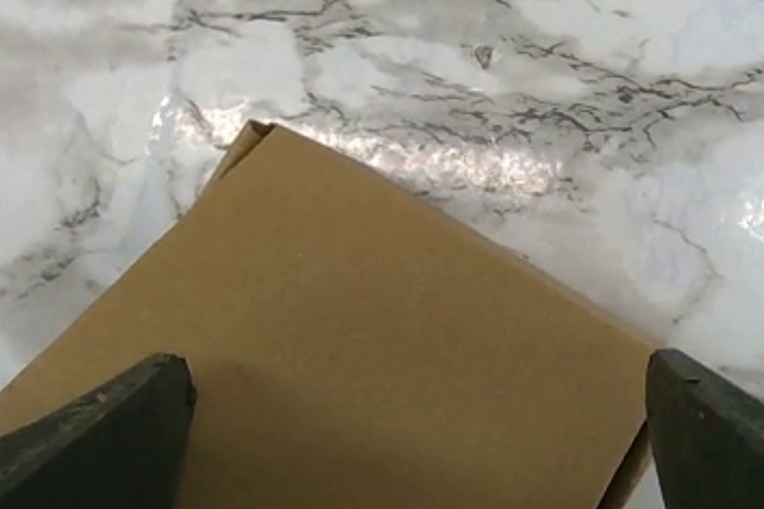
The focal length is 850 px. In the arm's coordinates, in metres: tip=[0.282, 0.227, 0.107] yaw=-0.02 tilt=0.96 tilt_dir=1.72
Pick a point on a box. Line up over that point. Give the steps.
Box: pixel (415, 445)
Where the gripper would land: (431, 369)
Error right in the image ≈ -0.002 m
Error up in the image ≈ -0.014 m
Image right, in the arm's axes = (cos(yaw), sin(yaw)) = (cos(-0.02), sin(-0.02)) = (1.000, -0.020)
Image up, in the arm's axes = (-sin(yaw), cos(yaw)) = (0.020, 1.000)
Move = error right × image right + error up × image up = -0.002 × (1.000, -0.020) + (-0.014) × (0.020, 1.000) = (-0.002, -0.014) m
Target = tip + move = (0.282, 0.227) + (-0.002, -0.014) = (0.280, 0.213) m
Length of the move = √((-0.002)² + (-0.014)²) = 0.014 m
Lined up before moving (within 0.02 m)? 0.014 < 0.02, so yes
